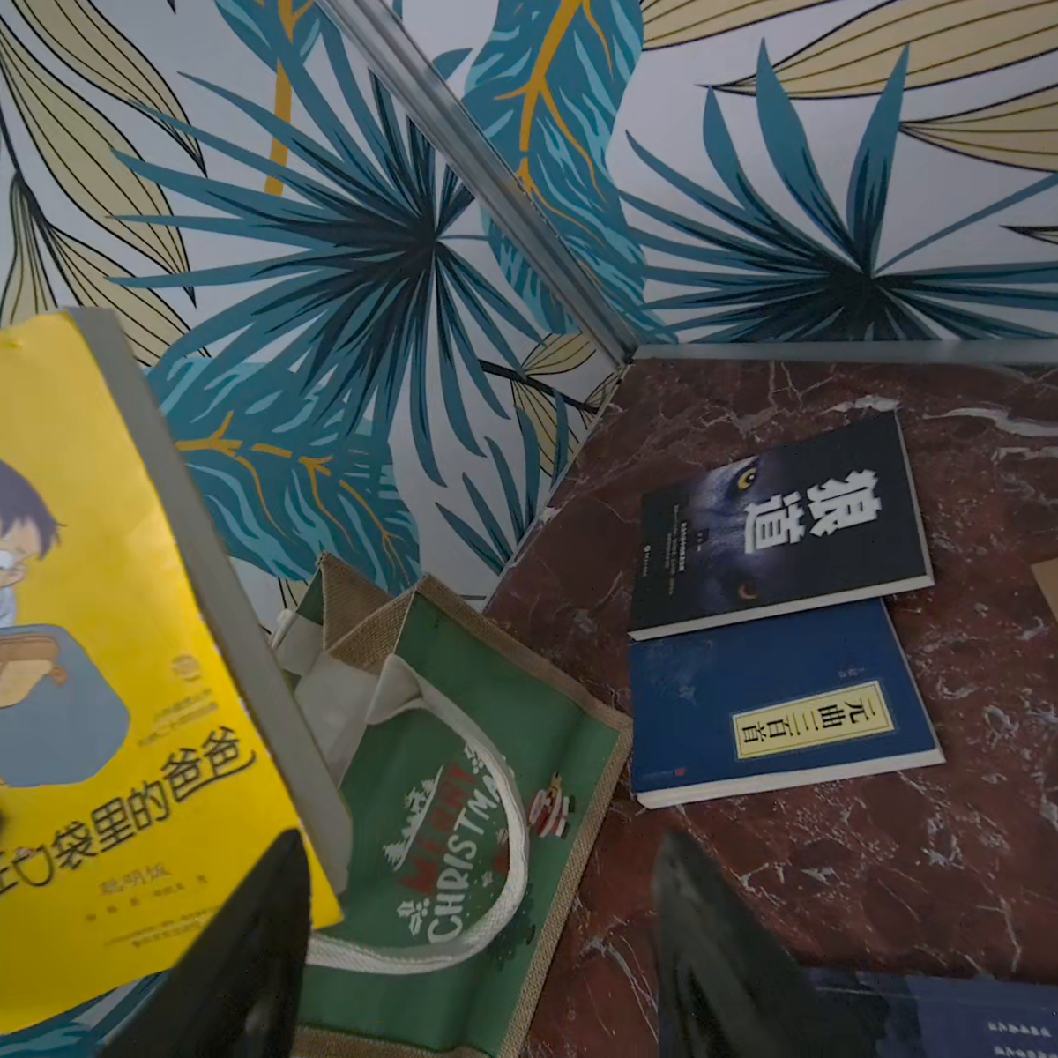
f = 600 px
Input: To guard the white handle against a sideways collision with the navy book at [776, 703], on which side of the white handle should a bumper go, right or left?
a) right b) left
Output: a
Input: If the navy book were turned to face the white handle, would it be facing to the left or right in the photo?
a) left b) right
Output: a
